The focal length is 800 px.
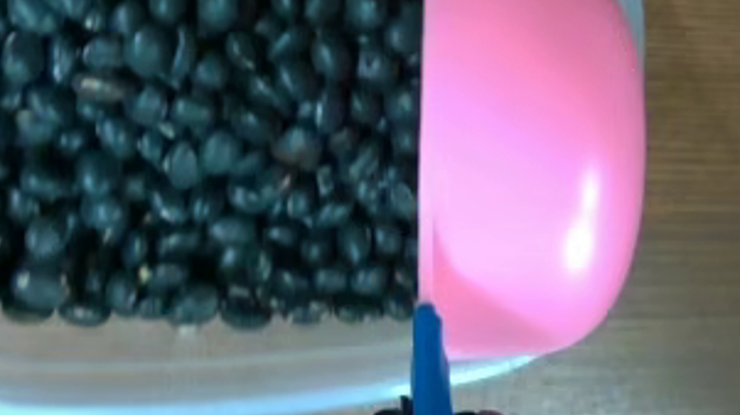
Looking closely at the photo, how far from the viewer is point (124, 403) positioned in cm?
16.1

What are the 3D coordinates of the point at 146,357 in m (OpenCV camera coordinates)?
(-0.045, 0.030, 0.169)

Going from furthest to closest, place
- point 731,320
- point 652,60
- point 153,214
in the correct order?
point 731,320, point 652,60, point 153,214

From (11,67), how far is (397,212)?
86 millimetres

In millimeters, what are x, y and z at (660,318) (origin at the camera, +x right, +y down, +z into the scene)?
(102, 39, 274)

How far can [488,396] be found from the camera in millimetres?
263

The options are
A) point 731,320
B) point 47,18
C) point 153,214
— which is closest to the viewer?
point 47,18

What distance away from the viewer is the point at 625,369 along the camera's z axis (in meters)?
0.275

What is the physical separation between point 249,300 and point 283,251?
0.013 m

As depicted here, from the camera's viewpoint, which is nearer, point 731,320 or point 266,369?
point 266,369

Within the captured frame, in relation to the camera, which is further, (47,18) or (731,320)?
(731,320)

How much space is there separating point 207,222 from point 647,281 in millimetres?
160

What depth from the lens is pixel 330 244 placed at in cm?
18.7

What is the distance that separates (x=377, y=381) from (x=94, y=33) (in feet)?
0.304

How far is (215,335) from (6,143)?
0.195ft

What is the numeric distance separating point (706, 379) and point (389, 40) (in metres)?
0.188

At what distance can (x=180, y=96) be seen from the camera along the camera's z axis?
0.170 metres

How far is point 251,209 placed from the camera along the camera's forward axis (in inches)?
7.23

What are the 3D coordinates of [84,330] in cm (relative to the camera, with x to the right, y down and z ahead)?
(-6.1, 2.6, 18.1)

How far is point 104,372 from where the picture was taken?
0.165 meters

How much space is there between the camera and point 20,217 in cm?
17.0

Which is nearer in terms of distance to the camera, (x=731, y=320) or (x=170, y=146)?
(x=170, y=146)

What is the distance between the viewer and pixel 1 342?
0.163 m
